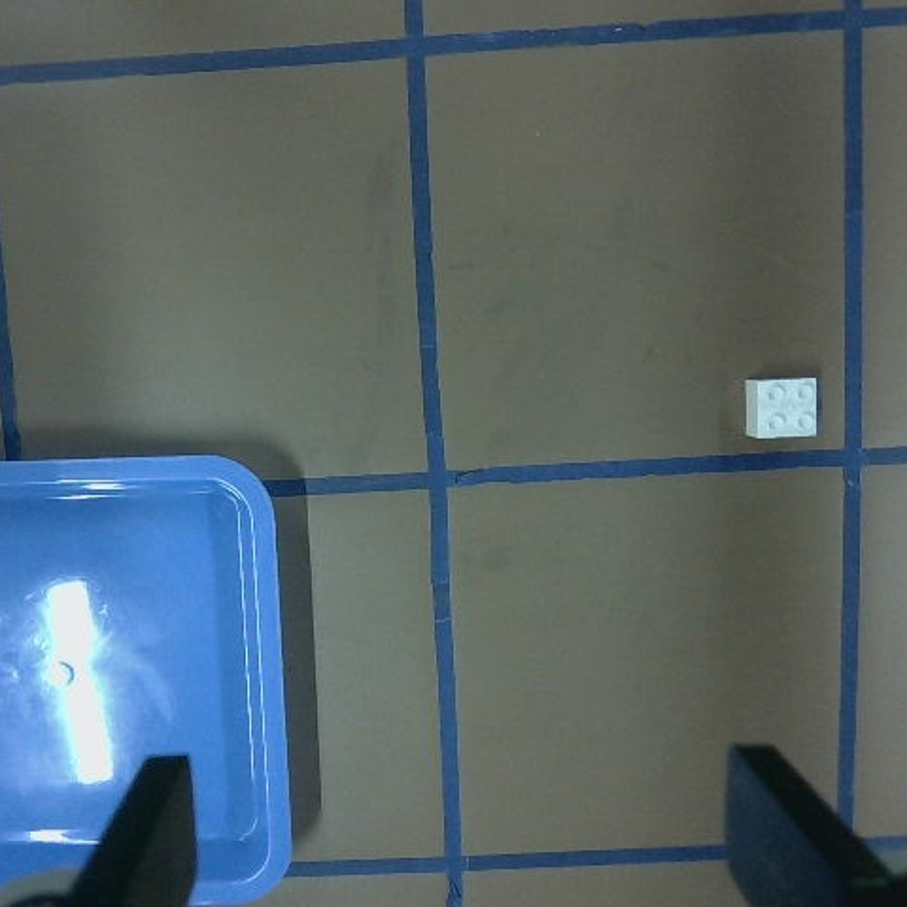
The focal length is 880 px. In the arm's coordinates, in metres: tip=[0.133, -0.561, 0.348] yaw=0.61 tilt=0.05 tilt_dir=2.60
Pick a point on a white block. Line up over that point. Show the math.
White block: at (783, 405)
Where the gripper would land: (425, 514)
Gap right in the image ≈ 0.196 m
Gap up in the image ≈ 0.058 m
Image right, in the arm's axes = (cos(yaw), sin(yaw)) = (cos(0.61), sin(0.61)) = (0.820, 0.573)
Image up, in the arm's axes = (-sin(yaw), cos(yaw)) = (-0.573, 0.820)
Move = gap right · image right + gap up · image up = 0.196 · (0.820, 0.573) + 0.058 · (-0.573, 0.820) = (0.127, 0.160) m
New position = tip + move = (0.133, -0.561) + (0.127, 0.160) = (0.260, -0.401) m
Distance to move = √(0.127² + 0.160²) = 0.204 m
Lined up already (within 0.02 m)? 0.204 ≥ 0.02, so no
